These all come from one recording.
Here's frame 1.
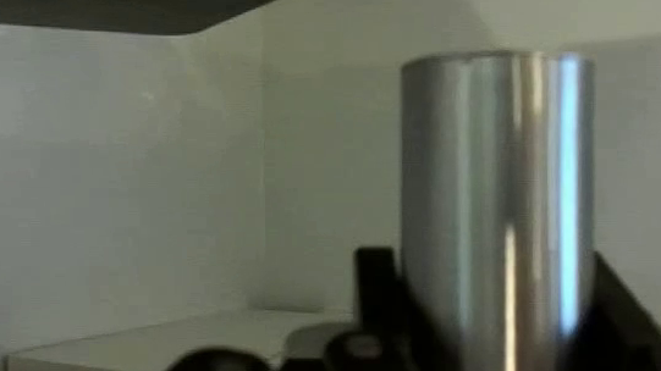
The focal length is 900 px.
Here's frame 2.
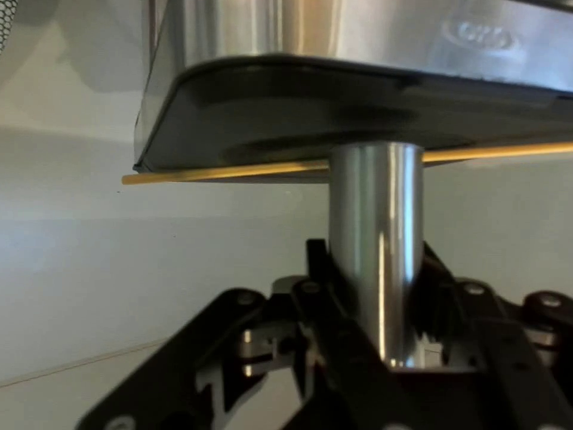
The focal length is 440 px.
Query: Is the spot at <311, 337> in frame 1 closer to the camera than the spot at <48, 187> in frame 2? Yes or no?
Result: Yes.
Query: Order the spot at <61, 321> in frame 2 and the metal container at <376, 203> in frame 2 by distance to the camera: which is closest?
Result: metal container at <376, 203> in frame 2
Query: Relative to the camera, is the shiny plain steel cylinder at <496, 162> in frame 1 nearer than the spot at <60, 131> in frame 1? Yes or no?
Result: Yes.
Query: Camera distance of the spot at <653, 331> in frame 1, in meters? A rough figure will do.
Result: 0.13
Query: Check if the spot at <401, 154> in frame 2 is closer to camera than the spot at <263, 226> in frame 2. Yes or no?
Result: Yes.
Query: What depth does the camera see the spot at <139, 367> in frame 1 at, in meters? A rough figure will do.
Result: 0.56
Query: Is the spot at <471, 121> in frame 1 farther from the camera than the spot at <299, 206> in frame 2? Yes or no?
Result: No.
